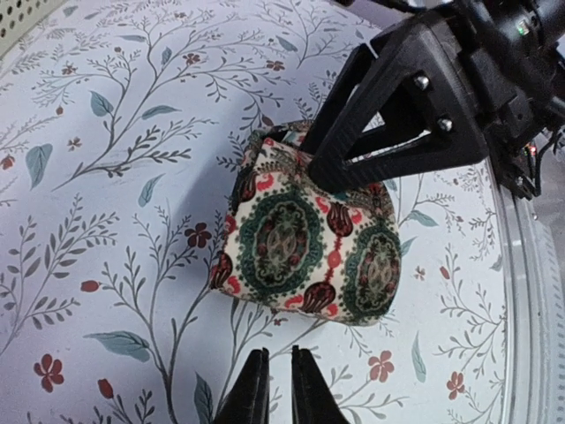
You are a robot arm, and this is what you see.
Which is nearer in depth, the spot at <472, 27> or the spot at <226, 110>?
A) the spot at <472, 27>
B) the spot at <226, 110>

A

How far off is the spot at <183, 295> from the spot at <509, 83>?
A) 6.9 inches
B) 14.5 inches
C) 30.6 inches

A

I'd like the distance from the camera to the spot at <499, 290>.
A) 22.5 inches
B) 7.8 inches
C) 13.3 inches

B

closer to camera: the spot at <177, 111> or the spot at <381, 399>?
A) the spot at <177, 111>
B) the spot at <381, 399>

B

camera-to-spot at <183, 295> minus camera-to-spot at <509, 83>?
A) 7.2 inches
B) 3.5 inches
C) 0.8 inches
D) 1.7 inches

D

Measure the spot at <177, 111> to the spot at <226, 110>, straight line.
A) 0.9 inches
B) 0.6 inches
C) 0.4 inches
D) 1.4 inches

D

